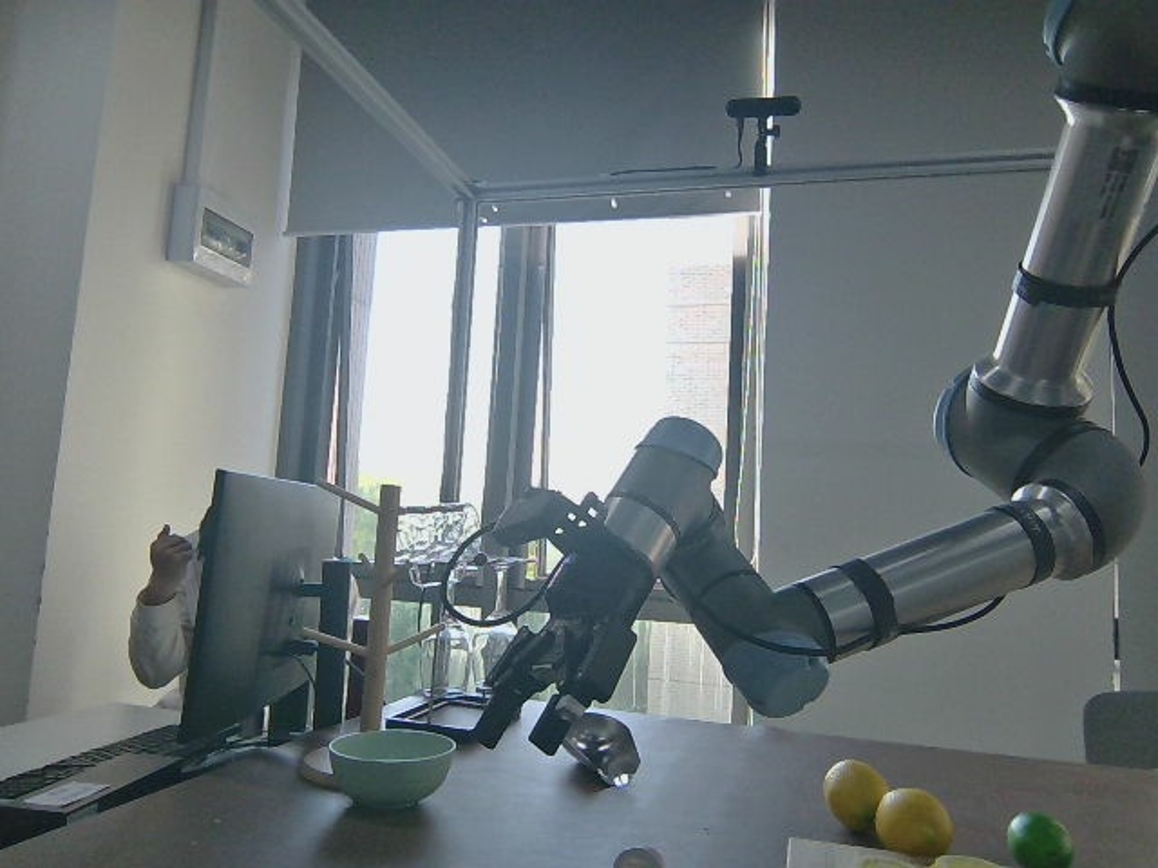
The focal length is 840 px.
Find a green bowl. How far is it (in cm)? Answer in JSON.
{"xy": [388, 769], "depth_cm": 84.0}
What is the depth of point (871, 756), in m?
1.181
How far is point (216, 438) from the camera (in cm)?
291.7
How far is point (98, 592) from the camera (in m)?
2.401
